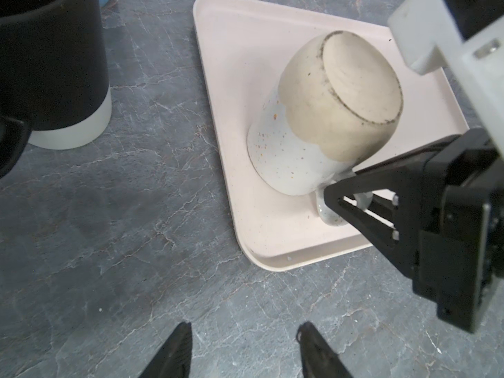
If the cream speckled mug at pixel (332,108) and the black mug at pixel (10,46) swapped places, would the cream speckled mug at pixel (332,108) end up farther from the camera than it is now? No.
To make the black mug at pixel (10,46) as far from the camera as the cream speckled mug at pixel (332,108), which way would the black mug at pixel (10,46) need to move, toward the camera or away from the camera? Away from the camera.
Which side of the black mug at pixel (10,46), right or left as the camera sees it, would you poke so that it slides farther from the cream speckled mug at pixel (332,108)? Right.
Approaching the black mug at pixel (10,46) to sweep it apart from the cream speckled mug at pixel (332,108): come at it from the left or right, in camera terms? Right.
